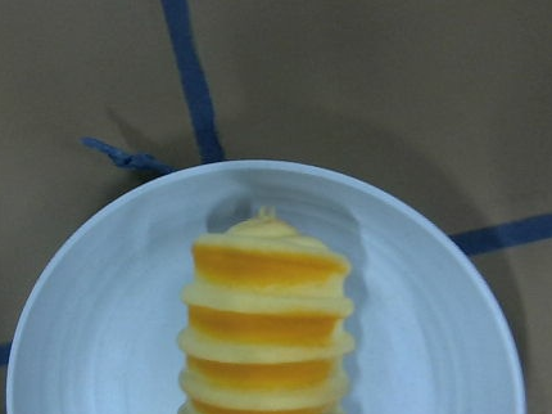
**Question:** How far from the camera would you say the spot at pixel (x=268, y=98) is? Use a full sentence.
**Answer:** The distance between the lens and the spot at pixel (x=268, y=98) is 0.238 m.

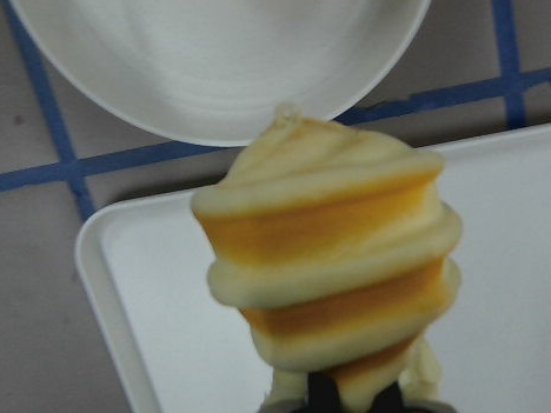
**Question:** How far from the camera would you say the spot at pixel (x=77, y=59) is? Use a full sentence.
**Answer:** The distance between the lens and the spot at pixel (x=77, y=59) is 0.265 m.

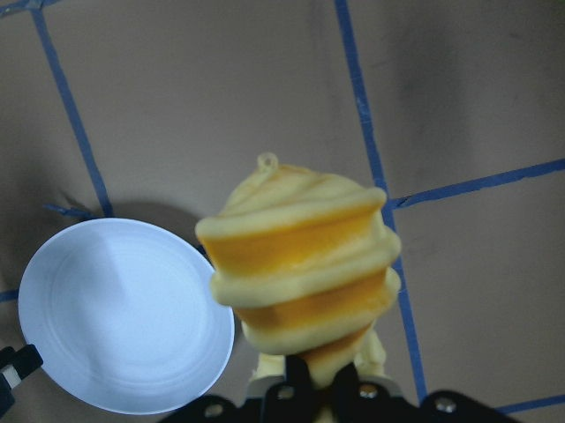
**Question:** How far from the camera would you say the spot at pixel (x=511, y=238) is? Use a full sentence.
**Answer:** The distance between the lens and the spot at pixel (x=511, y=238) is 0.372 m.

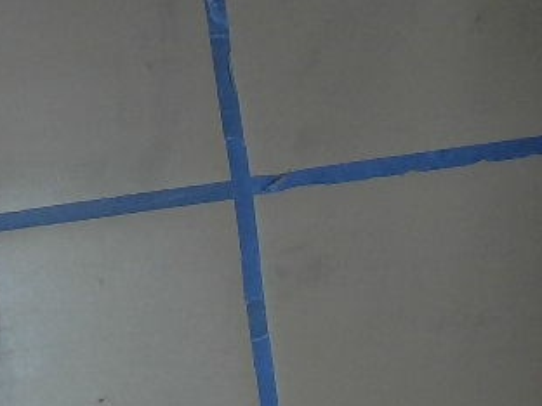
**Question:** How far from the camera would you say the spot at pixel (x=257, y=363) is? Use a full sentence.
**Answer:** The distance between the lens and the spot at pixel (x=257, y=363) is 0.443 m.

